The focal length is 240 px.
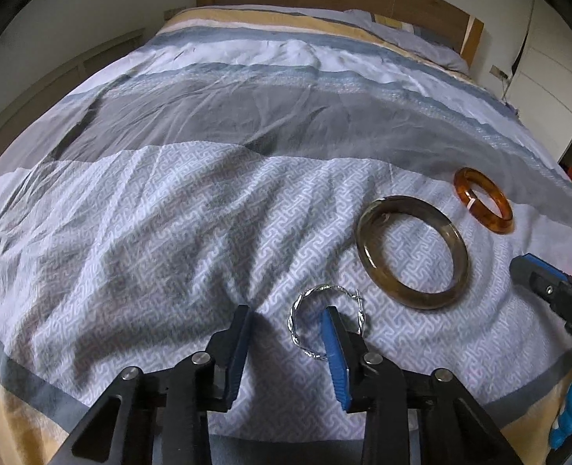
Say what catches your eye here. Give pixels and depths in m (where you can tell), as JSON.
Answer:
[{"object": "brown bangle", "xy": [412, 253]}, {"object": "amber bangle", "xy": [483, 200]}, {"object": "twisted silver hoop", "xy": [292, 318]}, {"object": "bed", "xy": [172, 220], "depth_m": 0.124}]

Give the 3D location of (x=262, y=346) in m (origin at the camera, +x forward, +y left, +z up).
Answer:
(0.094, 0.010, -0.048)

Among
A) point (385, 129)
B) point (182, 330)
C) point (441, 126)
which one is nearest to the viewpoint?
point (182, 330)

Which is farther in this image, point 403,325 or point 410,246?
point 410,246

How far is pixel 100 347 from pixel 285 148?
0.575 feet

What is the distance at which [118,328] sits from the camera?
0.085 metres

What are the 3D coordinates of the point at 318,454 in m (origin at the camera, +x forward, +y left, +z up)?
(0.067, -0.013, -0.092)

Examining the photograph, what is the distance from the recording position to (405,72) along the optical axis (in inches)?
18.04

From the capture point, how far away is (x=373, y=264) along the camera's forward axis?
0.118 m

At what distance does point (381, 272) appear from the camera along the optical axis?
0.115m

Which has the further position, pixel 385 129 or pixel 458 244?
pixel 385 129

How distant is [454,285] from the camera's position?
0.112 m

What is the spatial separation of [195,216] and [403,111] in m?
0.282

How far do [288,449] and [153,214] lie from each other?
0.455 feet

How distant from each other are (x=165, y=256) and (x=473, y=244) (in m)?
0.201

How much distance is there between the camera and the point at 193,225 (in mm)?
124

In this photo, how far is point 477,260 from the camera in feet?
0.426

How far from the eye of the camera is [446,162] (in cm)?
19.6
